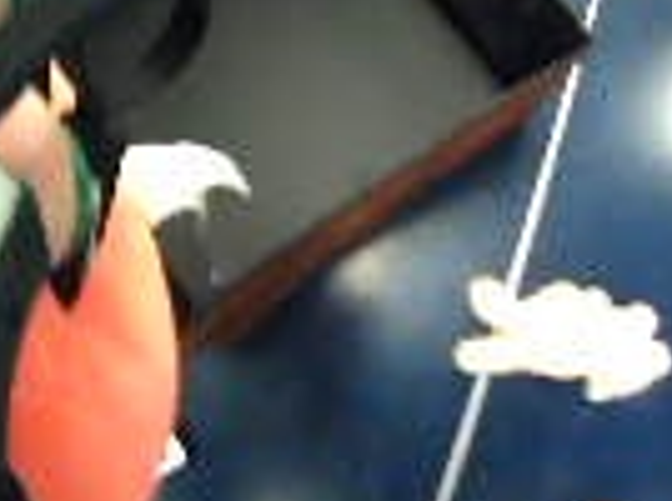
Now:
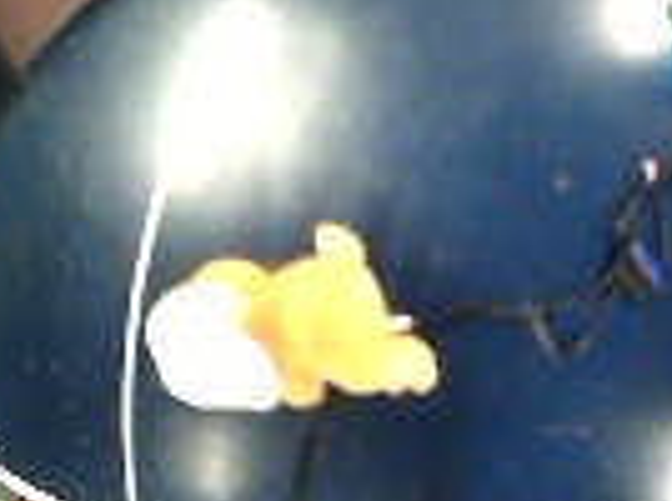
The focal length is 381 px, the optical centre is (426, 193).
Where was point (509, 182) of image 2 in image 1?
out of view
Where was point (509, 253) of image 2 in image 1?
out of view
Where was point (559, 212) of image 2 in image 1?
out of view
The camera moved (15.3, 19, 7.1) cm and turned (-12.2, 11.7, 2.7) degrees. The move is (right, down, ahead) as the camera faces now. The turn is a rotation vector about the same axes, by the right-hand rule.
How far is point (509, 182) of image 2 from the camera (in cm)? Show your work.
Same point in image 1: out of view, so can't triangulate
Estimated depth ≈ 36.1 cm
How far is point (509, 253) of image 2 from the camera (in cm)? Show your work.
Same point in image 1: out of view, so can't triangulate
Estimated depth ≈ 36.2 cm
